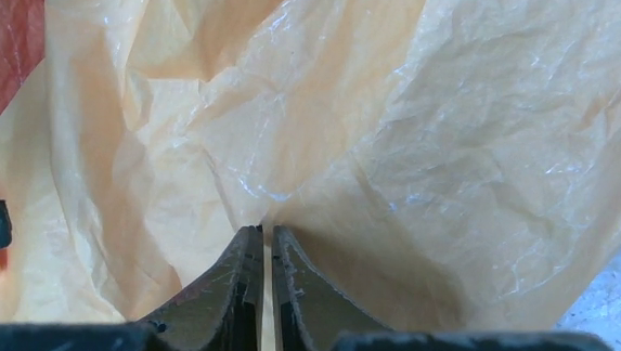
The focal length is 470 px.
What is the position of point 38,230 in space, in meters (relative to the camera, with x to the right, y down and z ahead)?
(-0.110, 0.022, 0.181)

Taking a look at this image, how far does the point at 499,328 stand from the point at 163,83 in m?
0.122

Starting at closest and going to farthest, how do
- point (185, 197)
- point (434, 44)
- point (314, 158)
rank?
point (434, 44)
point (314, 158)
point (185, 197)

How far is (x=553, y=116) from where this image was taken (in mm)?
111

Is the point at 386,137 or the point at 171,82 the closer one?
the point at 386,137

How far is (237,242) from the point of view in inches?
4.90

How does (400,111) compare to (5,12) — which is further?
(5,12)

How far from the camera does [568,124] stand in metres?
0.110

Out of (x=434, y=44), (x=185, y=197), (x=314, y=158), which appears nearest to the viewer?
(x=434, y=44)

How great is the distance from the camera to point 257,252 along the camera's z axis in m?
0.118

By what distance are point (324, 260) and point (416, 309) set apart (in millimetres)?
28

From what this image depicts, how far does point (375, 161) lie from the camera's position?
4.85 inches

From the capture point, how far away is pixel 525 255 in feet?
0.385

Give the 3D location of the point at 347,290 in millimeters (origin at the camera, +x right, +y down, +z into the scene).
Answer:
(10, 33, 136)

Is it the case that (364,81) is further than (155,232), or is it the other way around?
(155,232)

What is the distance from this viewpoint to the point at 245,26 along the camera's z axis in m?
0.139

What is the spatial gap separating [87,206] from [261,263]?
0.092 metres

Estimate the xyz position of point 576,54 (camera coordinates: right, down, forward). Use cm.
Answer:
(5.8, -2.7, 10.6)

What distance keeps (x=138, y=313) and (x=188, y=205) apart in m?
0.046

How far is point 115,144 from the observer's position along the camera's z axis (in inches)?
6.36

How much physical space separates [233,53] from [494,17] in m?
0.073

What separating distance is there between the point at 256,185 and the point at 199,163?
0.022 m

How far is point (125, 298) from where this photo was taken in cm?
16.6
